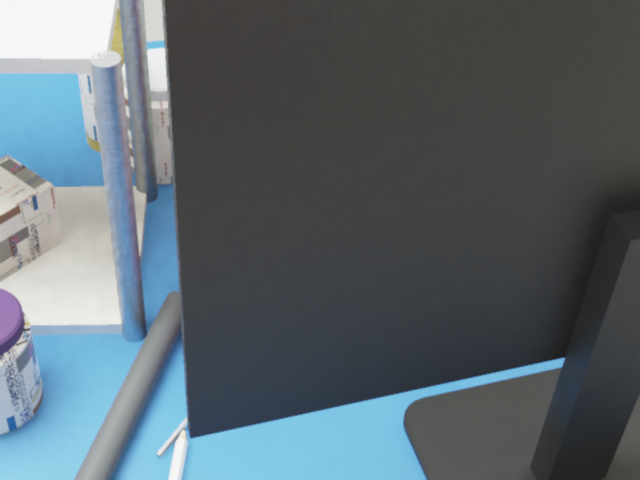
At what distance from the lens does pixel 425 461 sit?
82.5 cm

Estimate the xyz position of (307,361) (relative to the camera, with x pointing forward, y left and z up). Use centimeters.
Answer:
(65.3, 0.8, -7.7)

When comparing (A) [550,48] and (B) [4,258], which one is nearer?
(A) [550,48]

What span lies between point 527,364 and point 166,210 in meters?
0.457

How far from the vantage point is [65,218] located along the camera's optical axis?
1014 millimetres

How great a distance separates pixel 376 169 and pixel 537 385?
400 millimetres

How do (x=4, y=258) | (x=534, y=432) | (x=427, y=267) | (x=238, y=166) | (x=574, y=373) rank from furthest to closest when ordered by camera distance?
(x=4, y=258) > (x=534, y=432) > (x=574, y=373) > (x=427, y=267) > (x=238, y=166)

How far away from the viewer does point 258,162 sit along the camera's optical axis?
0.532 metres

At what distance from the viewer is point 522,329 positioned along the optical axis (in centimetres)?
70.0

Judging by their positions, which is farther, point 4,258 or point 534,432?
point 4,258

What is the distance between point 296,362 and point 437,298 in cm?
9.8

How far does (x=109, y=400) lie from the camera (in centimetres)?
86.7

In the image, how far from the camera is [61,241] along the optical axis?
985 mm

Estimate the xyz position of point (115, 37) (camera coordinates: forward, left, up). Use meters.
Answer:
(1.026, 0.204, 0.202)

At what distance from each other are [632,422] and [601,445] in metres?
0.092

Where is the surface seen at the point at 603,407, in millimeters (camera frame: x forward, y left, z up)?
(749, -207, -122)

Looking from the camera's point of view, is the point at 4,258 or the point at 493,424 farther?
the point at 4,258

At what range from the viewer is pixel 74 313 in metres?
0.921

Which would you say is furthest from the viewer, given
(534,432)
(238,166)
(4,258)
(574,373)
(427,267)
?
(4,258)

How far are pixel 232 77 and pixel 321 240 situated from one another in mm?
128

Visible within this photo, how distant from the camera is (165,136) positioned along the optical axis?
103.0 cm

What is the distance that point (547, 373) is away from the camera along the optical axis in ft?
2.954

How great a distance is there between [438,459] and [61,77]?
670 millimetres
